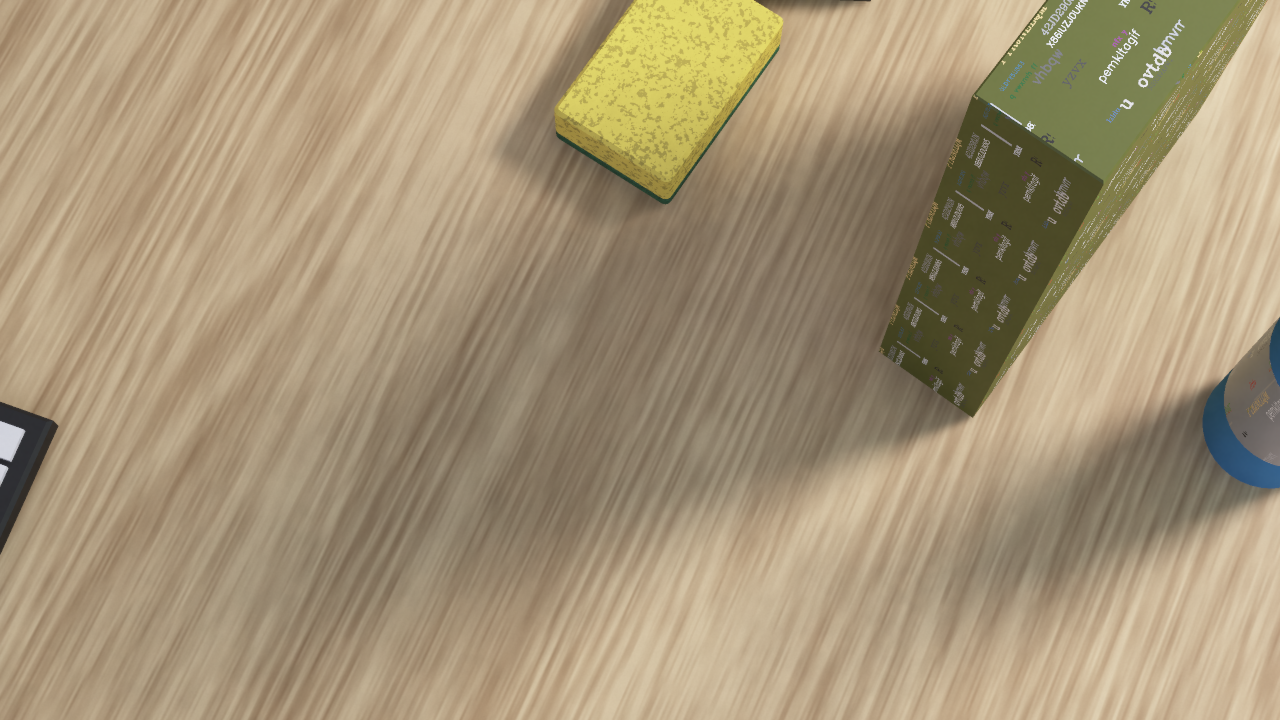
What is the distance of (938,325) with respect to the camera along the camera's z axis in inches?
38.34

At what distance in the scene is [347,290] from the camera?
3.493 feet

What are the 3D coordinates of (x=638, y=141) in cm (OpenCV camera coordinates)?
(-0.1, -10.5, 105.3)

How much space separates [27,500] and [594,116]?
0.325 meters

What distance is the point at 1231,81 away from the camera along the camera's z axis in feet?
3.604

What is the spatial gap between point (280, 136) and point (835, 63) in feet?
0.919

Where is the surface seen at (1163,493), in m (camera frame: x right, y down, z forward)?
(0.248, 0.063, 1.037)

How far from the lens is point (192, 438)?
41.05 inches

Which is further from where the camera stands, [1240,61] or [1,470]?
[1240,61]

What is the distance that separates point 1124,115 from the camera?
30.03 inches

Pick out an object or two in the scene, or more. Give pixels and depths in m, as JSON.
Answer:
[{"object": "box", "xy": [1050, 175], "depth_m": 0.777}]

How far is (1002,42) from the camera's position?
110.4 cm

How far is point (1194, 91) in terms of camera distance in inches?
35.88

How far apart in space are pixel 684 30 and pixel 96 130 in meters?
0.296

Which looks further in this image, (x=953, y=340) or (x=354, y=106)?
(x=354, y=106)

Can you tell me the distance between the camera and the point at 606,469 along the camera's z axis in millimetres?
1039

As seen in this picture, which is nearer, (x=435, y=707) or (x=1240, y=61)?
(x=435, y=707)

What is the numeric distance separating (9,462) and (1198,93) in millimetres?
568
